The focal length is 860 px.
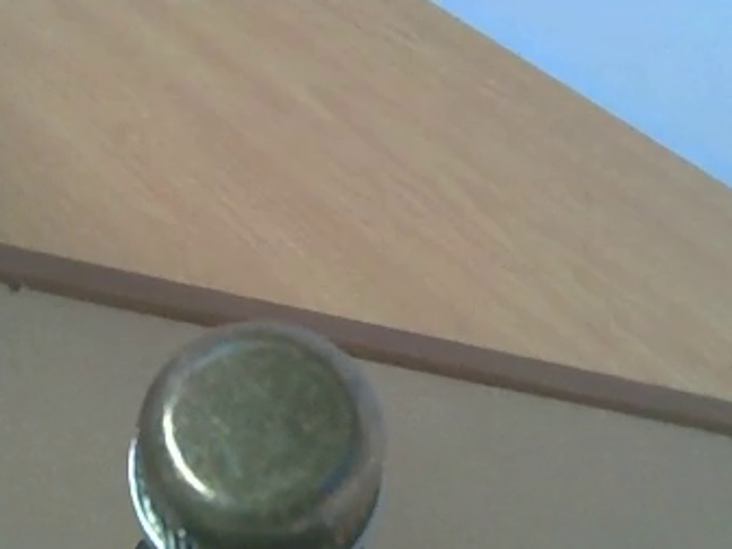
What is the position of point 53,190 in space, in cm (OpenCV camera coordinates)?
(-15.6, -4.2, 41.1)

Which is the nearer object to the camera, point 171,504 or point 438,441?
point 171,504

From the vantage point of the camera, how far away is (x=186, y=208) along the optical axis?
429mm

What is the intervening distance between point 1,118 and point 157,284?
5.84 inches

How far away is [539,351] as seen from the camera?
424 mm

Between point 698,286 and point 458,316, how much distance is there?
0.157 meters

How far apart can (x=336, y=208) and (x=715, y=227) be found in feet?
0.802

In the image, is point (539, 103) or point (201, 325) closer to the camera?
point (201, 325)

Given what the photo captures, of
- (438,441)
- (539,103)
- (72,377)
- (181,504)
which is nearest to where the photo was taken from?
(181,504)

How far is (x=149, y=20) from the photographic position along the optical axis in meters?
0.559

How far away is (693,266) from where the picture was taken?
0.514 m

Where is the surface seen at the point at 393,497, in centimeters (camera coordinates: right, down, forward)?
(1.0, 8.6, 33.6)

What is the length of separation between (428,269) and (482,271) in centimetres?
3.0

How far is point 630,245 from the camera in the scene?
513mm

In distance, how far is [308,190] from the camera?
467 millimetres

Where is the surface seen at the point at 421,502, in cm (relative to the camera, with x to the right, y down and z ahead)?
(2.1, 8.8, 33.8)

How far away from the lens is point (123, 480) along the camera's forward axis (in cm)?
30.4

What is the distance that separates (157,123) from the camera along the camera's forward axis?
47.7 centimetres

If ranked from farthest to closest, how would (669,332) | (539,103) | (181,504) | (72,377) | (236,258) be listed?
1. (539,103)
2. (669,332)
3. (236,258)
4. (72,377)
5. (181,504)

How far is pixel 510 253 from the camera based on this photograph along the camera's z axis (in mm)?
475

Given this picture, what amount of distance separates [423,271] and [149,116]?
0.179m

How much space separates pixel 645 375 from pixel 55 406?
277 millimetres

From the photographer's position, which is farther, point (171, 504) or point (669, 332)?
point (669, 332)
